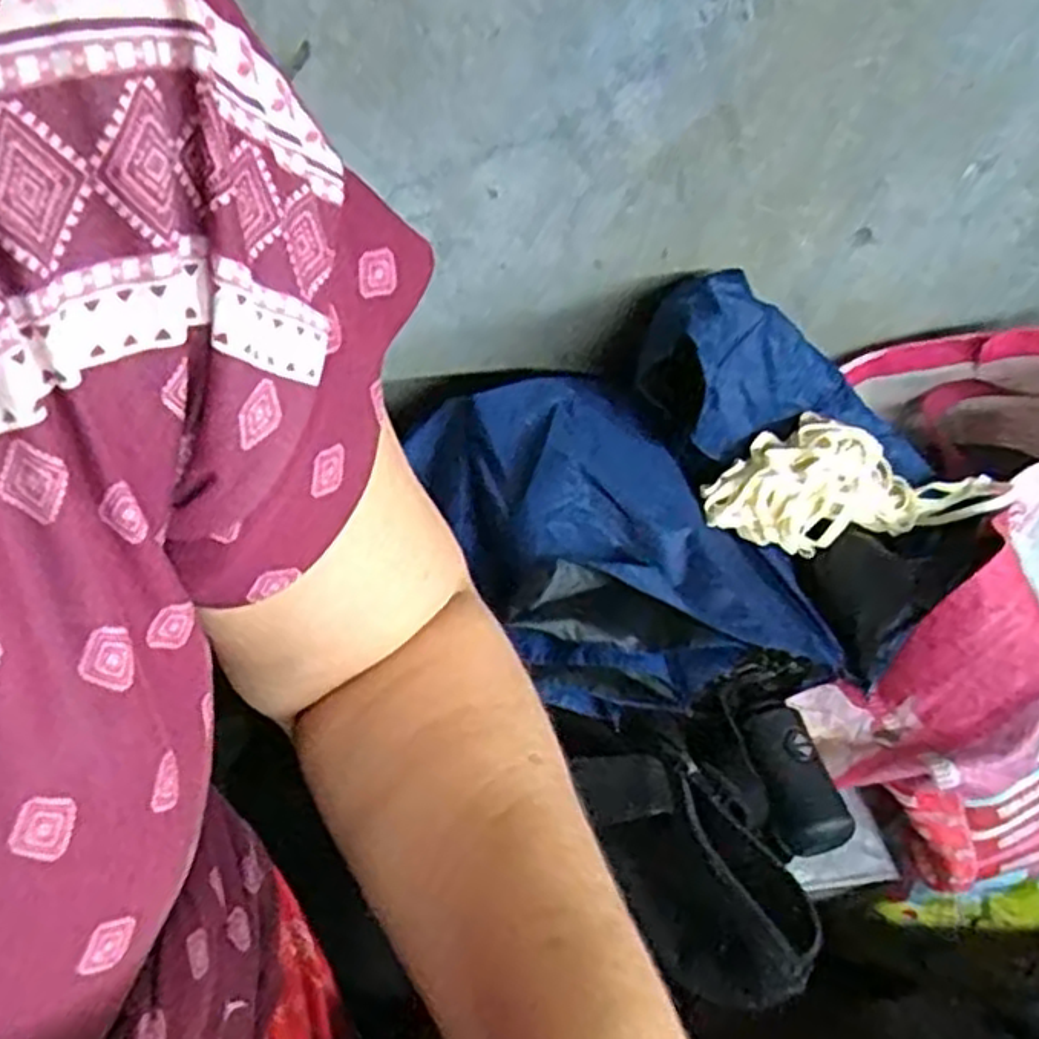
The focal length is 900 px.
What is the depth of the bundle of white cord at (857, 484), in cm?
49.7
